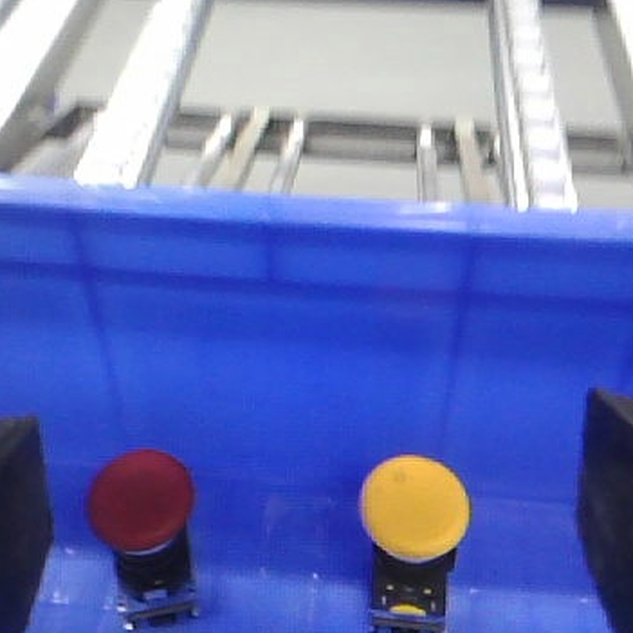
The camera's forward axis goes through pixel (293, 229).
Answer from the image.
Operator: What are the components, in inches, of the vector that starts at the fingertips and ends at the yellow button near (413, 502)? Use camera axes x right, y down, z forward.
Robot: (1.6, 2.5, 7.8)
